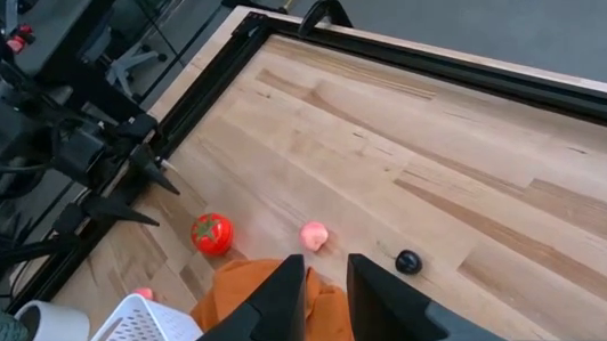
1. lateral delta fingertips to the tomato near x=212, y=232
Give it in cm. Just the number. Count right as positive.
-11.6
2. What lateral offset do the fingertips have to make up to be aligned with the white perforated plastic container near x=164, y=324, in cm? Just the number. Positive means right.
-14.5
3. The white perforated plastic container near x=164, y=324: does the gripper go up or down in its camera picture to point straight at it?
down
4. Camera-to-tomato near x=212, y=232 range, in cm? Just the number.
47.0
5. gripper pushed 40 cm where it points... still short of the small pink fruit near x=314, y=233?
no
6. How far is the white perforated plastic container near x=164, y=324 from me, looking through this camera, in cm? Just the number.
37.8
